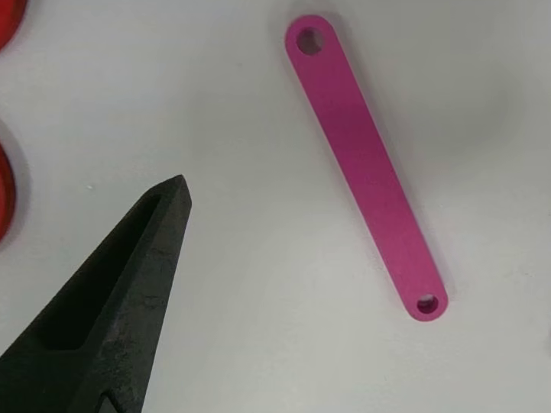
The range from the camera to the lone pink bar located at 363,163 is 7.2 in.
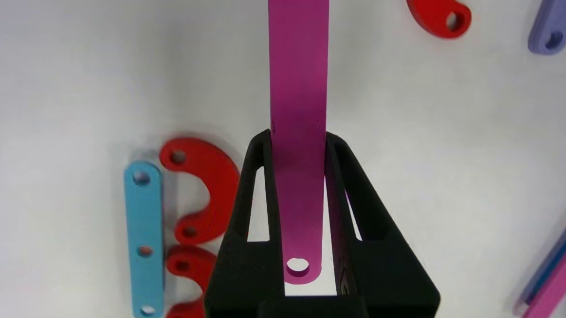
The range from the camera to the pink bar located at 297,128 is 4.8 in.
